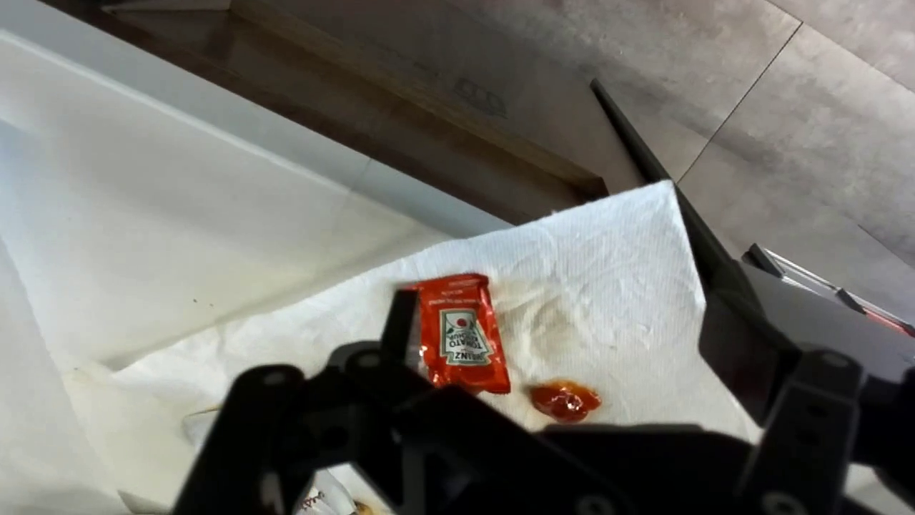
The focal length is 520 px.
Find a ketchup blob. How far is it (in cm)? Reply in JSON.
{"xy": [565, 400], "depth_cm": 26.3}
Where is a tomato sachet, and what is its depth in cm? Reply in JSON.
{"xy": [460, 333], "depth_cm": 23.6}
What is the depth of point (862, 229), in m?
1.10
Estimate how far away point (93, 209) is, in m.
0.23
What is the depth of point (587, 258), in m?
0.22
